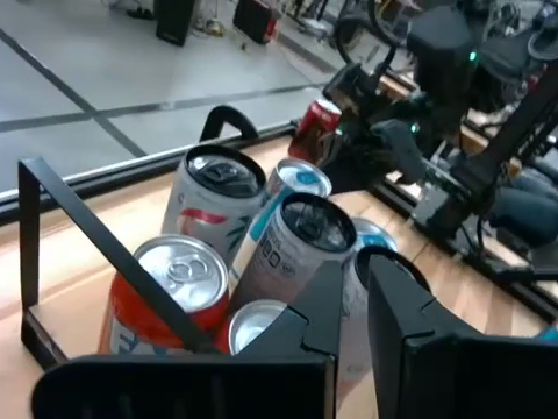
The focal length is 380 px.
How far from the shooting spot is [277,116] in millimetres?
3057

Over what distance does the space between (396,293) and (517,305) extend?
2.346 feet

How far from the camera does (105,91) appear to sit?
2.35m

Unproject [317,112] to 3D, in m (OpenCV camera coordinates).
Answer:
(0.069, -0.170, 0.659)

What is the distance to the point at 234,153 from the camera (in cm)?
26.8

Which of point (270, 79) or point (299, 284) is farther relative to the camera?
point (270, 79)

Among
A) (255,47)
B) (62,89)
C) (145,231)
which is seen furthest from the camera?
(255,47)

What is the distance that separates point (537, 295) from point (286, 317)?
0.79 m

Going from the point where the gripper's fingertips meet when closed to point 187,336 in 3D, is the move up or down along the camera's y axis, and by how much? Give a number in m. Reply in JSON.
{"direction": "down", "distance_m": 0.038}

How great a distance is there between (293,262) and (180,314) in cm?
7.0

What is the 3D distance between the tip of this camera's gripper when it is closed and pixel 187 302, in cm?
11.6

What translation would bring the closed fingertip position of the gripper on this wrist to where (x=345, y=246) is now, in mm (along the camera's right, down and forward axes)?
(22, 2, 116)

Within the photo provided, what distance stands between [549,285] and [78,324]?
0.80 metres

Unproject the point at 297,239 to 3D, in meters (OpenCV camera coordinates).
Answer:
(0.011, 0.017, 0.216)

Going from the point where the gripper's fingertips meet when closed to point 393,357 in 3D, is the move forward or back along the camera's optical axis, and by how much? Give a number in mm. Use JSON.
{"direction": "back", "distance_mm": 42}

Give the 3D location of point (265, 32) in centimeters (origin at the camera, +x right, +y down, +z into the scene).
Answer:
(-14.7, -199.9, 427.0)

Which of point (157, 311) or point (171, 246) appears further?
point (171, 246)

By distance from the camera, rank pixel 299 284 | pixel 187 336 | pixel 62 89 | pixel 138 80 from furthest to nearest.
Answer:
1. pixel 138 80
2. pixel 62 89
3. pixel 299 284
4. pixel 187 336

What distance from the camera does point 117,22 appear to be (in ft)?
10.70

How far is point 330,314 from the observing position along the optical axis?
0.07 meters

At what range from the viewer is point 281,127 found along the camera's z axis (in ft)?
2.58

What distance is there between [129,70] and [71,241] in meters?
2.62

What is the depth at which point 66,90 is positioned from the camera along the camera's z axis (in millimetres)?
2206

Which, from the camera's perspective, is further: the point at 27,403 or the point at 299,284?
the point at 27,403

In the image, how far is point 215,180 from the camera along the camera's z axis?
24.1 cm

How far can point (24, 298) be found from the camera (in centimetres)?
28.3

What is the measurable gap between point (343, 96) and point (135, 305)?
271 mm
